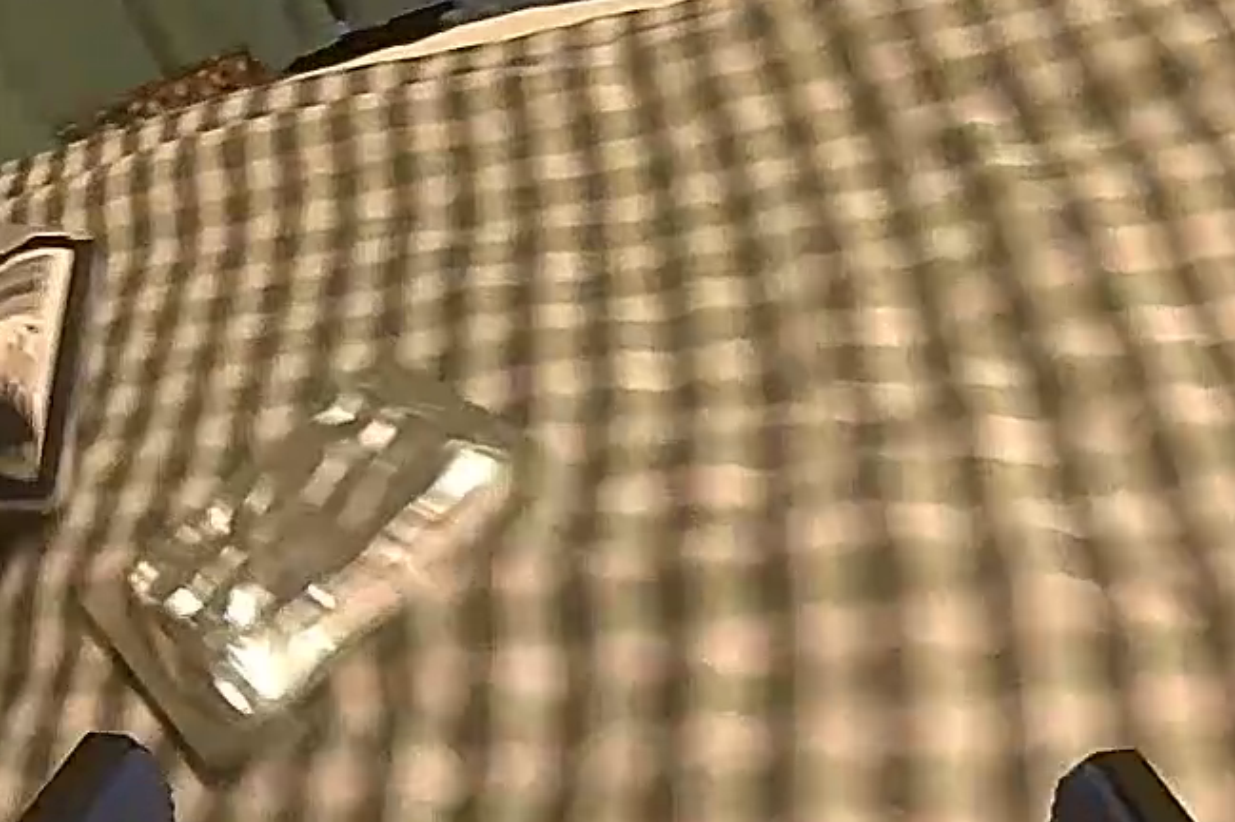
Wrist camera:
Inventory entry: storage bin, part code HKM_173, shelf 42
From this vantage point, how far off is the item at pixel column 313, row 558? In centimetres, please. Just the number.

24.0

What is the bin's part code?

HKM_173

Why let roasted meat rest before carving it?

So it keeps its juices

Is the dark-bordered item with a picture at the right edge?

No, the dark-bordered item is at the left edge of the photo.

How far away does the cloth at pixel column 1186, row 292 sit from the point where this was shot? In centimetres, please. Just the number.

21.9

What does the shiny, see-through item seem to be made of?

Clear plastic

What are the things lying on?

They are lying on a checkered cloth in brown and cream tones.

Need the item at pixel column 313, row 558's length. In centimetres, please. Just the number.

9.8

